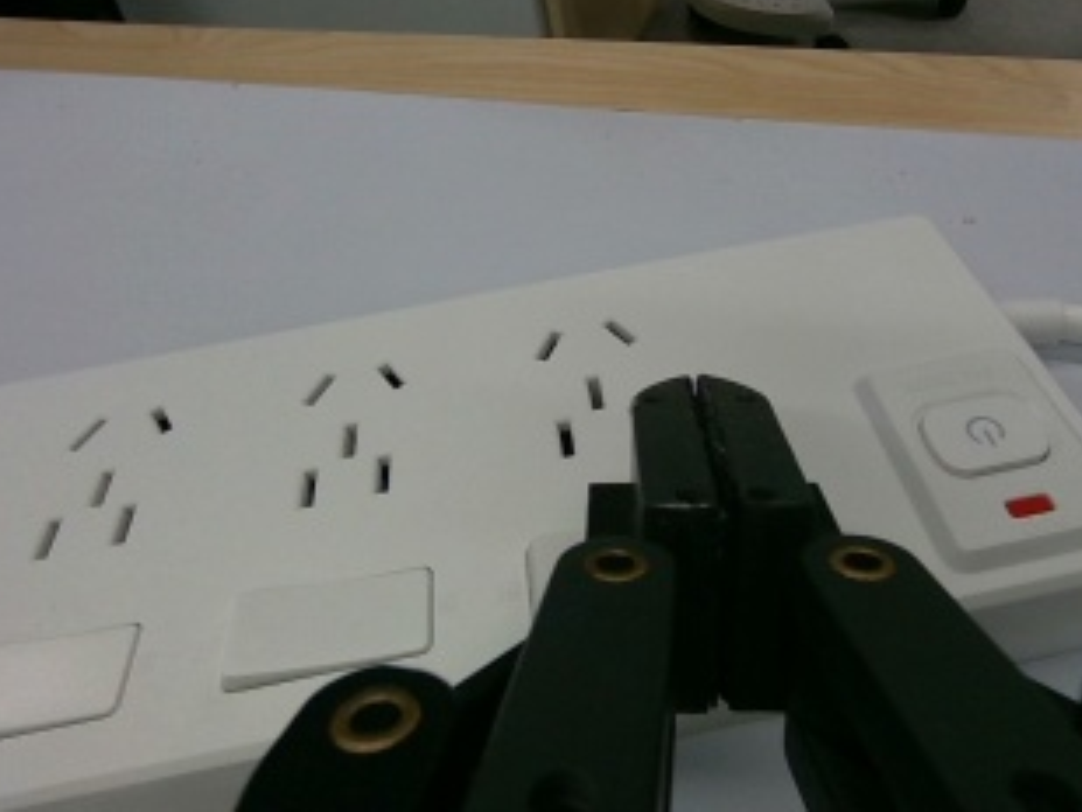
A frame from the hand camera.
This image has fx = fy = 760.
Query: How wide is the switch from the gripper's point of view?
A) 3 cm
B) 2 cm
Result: B
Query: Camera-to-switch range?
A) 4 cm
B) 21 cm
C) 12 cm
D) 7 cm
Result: C
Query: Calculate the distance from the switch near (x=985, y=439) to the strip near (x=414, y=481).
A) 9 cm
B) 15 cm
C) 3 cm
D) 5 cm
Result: A
